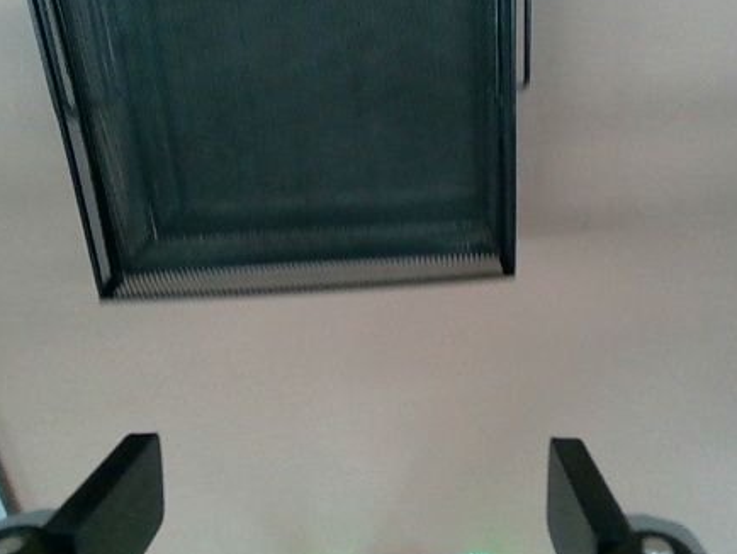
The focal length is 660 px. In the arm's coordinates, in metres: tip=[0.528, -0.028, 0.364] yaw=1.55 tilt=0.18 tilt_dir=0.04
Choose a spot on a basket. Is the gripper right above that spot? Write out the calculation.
Basket: at (291, 94)
Where the gripper would land: (380, 157)
Error right in the image ≈ -0.063 m
Error up in the image ≈ 0.049 m
Image right, in the arm's axes = (cos(yaw), sin(yaw)) = (cos(1.55), sin(1.55)) = (0.021, 1.000)
Image up, in the arm's axes = (-sin(yaw), cos(yaw)) = (-1.000, 0.021)
Move = error right · image right + error up · image up = -0.063 · (0.021, 1.000) + 0.049 · (-1.000, 0.021) = (-0.050, -0.062) m
Target = tip + move = (0.528, -0.028) + (-0.050, -0.062) = (0.478, -0.090) m
Distance to move = √((-0.050)² + (-0.062)²) = 0.080 m
Lined up (within 0.02 m)? 0.080 ≥ 0.02, so no
